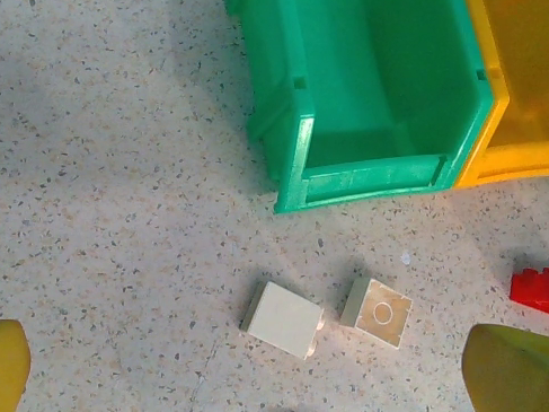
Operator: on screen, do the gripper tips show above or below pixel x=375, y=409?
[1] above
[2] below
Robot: 1
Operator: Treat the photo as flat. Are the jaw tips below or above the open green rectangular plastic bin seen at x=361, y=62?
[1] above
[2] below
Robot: 2
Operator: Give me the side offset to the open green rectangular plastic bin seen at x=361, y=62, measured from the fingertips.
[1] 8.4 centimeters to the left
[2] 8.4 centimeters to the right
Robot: 2
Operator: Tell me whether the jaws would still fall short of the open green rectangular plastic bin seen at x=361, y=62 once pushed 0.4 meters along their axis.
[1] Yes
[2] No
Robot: 2
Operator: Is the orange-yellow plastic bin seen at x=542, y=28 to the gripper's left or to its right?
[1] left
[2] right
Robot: 2
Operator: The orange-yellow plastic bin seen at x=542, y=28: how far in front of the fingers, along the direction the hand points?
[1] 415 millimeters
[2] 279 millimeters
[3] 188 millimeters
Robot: 2
